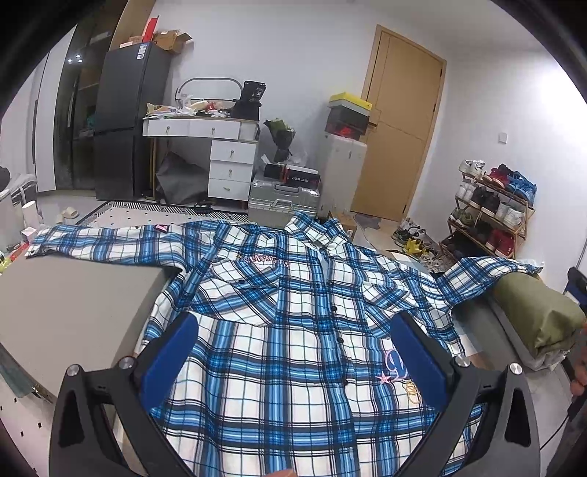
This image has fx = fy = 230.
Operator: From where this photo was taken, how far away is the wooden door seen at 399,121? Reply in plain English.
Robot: Estimated at 1.84 m.
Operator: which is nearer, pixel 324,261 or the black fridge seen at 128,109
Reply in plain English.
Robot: Pixel 324,261 sits closer.
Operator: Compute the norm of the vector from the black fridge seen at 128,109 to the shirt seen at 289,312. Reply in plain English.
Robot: Just about 1.87 m.
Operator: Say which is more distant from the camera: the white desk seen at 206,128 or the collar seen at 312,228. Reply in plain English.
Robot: The white desk is the more distant one.
